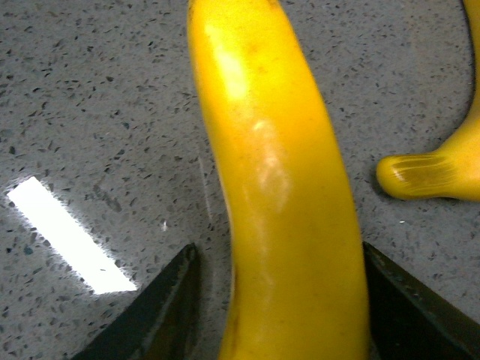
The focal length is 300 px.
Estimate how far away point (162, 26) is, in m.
0.12
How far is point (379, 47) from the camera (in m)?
0.14
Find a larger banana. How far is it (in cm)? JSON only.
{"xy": [270, 150], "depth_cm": 7.4}
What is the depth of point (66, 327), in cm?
9.5
